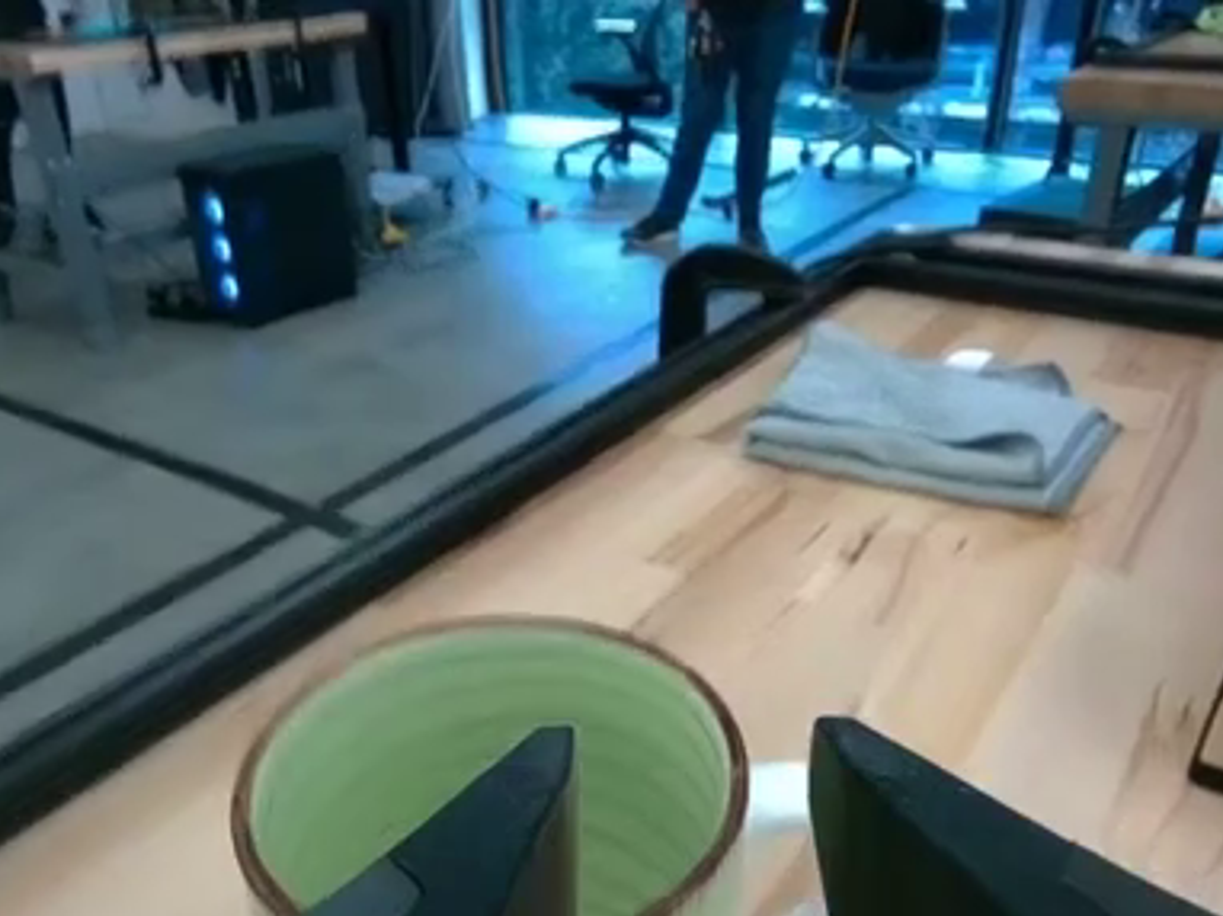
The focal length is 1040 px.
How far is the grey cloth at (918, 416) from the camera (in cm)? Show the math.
Physical size ~ 16.0 cm
Endpoints: (779, 389), (1099, 451)
Size in pixels = sqrt((1099 - 779)**2 + (451 - 389)**2) = 326 px
Depth = focal length * physical size / size in pixels = 1040 * 16.0 / 326 = 51.0 cm
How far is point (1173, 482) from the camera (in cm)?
49.0
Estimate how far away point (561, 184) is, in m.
4.996
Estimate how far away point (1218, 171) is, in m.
2.827
